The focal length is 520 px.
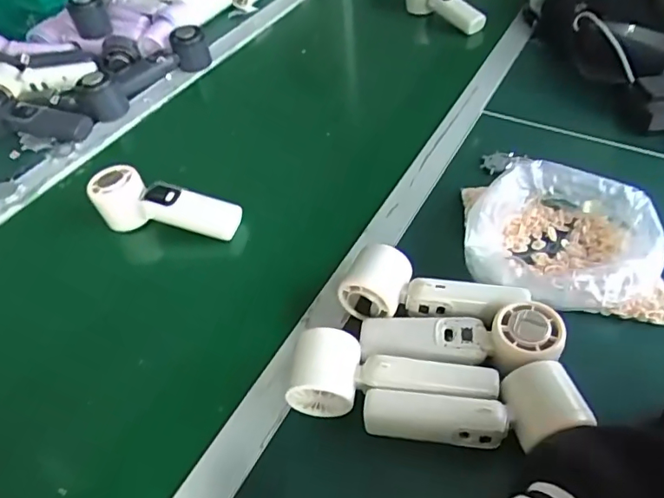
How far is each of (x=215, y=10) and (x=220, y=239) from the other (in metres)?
0.576

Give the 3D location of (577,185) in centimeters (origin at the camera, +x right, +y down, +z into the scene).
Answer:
(26.0, -6.7, 54.0)

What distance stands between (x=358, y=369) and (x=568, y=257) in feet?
0.828

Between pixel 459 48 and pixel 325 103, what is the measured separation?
414 millimetres

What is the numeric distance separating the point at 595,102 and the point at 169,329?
633 mm

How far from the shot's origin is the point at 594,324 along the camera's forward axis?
0.473 m

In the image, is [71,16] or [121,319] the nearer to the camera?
[121,319]

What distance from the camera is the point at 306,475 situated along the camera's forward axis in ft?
1.327

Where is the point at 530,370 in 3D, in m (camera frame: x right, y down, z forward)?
(0.153, 0.094, 0.394)

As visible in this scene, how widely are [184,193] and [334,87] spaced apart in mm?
741

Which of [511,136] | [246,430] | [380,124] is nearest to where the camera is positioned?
[246,430]

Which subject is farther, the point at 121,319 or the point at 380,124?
the point at 380,124

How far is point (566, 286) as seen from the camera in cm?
45.7

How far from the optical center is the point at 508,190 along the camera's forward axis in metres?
0.540

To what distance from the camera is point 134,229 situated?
59.2 centimetres

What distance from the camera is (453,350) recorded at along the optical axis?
1.405 feet

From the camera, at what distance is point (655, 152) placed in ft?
2.077

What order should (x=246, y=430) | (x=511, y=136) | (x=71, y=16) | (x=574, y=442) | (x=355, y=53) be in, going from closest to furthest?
(x=574, y=442)
(x=246, y=430)
(x=511, y=136)
(x=71, y=16)
(x=355, y=53)

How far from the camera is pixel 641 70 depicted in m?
0.738

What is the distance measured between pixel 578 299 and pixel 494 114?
13.33 inches

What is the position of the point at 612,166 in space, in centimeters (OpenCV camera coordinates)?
(35.1, -10.4, 63.7)

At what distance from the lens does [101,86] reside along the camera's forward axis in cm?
73.5
